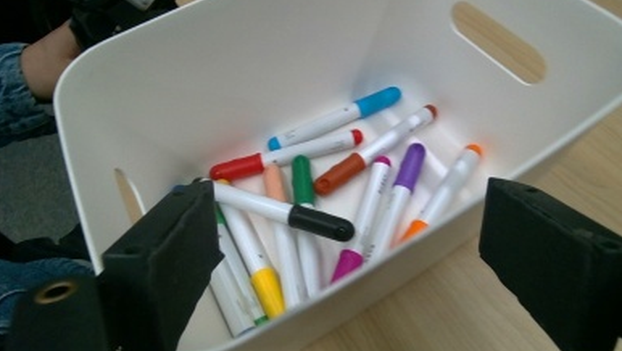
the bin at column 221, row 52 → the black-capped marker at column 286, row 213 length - 120 millimeters
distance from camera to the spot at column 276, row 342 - 149 millimeters
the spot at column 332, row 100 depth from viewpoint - 321 millimeters
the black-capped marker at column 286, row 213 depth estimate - 258 millimeters
